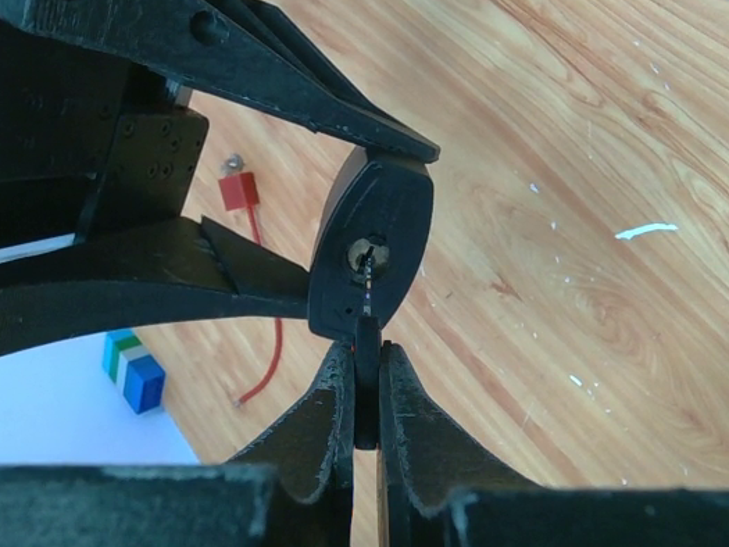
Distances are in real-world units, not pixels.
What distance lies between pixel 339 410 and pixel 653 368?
1.002ft

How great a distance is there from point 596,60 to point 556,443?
0.24m

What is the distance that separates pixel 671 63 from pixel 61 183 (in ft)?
0.95

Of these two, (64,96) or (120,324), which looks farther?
(120,324)

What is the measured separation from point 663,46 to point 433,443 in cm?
30.1

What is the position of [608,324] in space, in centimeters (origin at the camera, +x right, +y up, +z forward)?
(14.8, -3.1, 35.9)

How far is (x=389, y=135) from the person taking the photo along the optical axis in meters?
0.18

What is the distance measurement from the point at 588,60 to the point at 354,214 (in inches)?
9.20

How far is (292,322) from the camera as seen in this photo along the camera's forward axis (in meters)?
0.57

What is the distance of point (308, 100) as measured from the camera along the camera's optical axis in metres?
0.16

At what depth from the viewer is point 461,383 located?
0.45 meters

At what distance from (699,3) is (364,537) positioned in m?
0.31

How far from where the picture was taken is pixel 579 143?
34.7 centimetres

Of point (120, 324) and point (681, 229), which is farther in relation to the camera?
point (681, 229)

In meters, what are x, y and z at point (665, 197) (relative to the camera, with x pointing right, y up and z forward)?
(0.163, 0.041, 0.322)

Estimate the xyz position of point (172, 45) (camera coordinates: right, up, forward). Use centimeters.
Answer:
(-4.5, 5.3, 14.1)

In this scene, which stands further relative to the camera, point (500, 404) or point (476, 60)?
point (500, 404)

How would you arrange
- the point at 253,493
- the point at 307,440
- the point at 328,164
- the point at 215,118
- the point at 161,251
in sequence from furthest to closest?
the point at 215,118 > the point at 328,164 > the point at 161,251 > the point at 307,440 > the point at 253,493

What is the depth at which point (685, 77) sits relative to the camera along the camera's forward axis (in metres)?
0.30

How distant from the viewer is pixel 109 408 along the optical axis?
78.1 cm

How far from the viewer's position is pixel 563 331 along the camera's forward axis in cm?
38.1

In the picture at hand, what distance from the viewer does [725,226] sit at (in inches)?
12.02

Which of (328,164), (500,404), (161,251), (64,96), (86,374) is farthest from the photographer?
(86,374)
